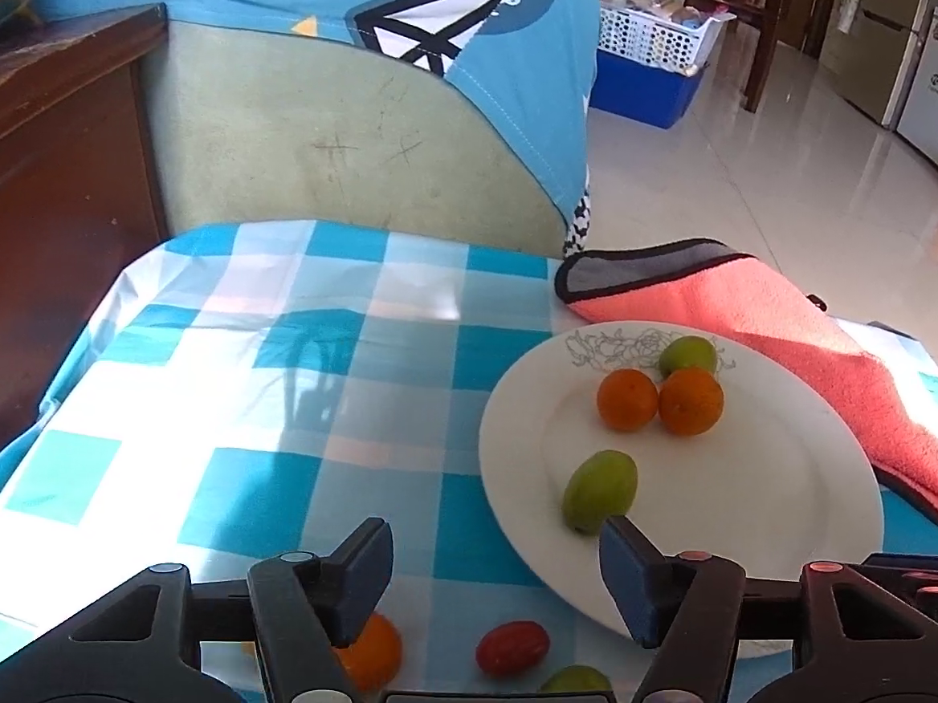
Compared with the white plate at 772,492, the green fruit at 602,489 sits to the left in the photo.
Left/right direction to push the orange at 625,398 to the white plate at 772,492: right.
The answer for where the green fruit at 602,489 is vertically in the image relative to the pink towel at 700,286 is down.
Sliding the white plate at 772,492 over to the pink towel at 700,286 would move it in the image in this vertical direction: up.
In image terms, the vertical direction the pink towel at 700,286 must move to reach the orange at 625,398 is down.
